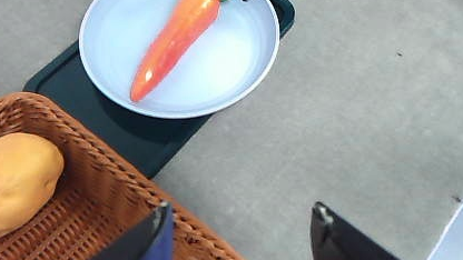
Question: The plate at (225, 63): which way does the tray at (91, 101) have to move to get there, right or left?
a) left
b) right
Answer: b) right

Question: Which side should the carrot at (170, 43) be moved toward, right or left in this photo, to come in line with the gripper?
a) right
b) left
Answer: a) right

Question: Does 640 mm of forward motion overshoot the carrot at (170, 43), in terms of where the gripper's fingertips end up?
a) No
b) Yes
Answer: b) Yes

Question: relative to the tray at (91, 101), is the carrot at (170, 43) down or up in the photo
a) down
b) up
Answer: b) up

